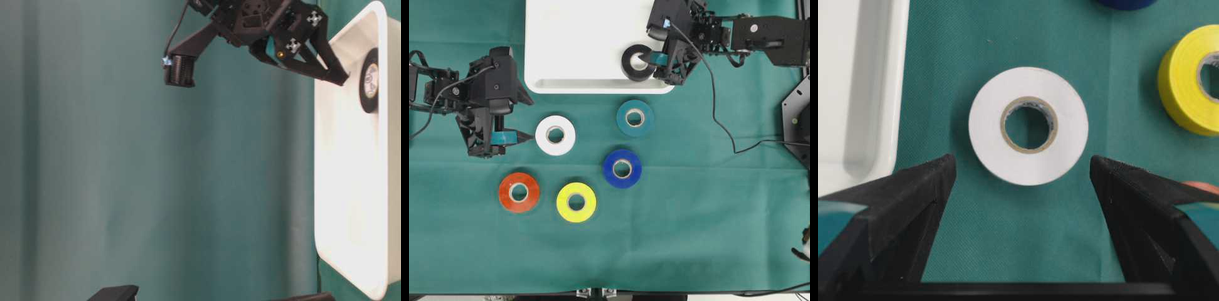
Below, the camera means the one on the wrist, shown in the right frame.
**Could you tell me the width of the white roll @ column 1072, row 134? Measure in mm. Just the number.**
76

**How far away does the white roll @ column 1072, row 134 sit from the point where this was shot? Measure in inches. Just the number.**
10.0

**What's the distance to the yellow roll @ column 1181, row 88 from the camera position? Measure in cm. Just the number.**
26.5

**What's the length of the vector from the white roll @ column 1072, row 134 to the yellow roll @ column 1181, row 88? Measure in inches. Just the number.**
3.2

